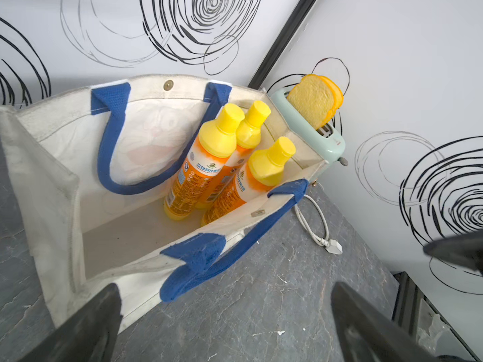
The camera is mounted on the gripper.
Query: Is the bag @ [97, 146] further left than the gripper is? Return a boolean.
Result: True
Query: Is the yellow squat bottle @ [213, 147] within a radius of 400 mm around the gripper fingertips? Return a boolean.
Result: True
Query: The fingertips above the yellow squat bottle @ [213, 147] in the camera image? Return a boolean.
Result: False.
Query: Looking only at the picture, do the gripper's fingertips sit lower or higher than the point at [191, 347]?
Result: The gripper's fingertips are higher in the picture.
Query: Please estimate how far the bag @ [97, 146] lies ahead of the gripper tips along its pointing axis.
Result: 0.160 m more.
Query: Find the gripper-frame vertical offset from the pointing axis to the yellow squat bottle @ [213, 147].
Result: The gripper should go 0.025 m down.
